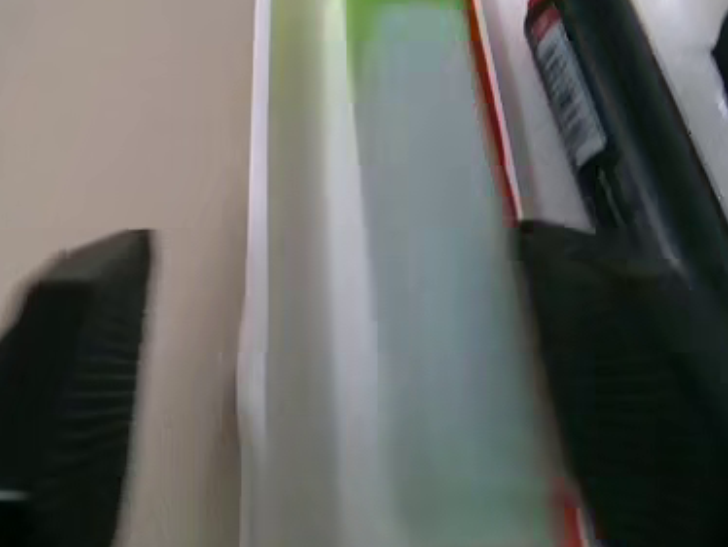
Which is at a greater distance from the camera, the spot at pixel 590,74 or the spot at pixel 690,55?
the spot at pixel 690,55
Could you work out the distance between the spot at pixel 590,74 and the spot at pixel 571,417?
2.6 inches
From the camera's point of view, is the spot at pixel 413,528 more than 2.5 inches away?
yes
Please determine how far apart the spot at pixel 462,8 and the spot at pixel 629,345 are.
3.2 inches
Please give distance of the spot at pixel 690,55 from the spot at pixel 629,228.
2.5 inches
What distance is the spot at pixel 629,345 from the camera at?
3.1 inches
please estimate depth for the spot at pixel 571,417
3.7 inches
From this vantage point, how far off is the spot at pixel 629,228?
4.9 inches
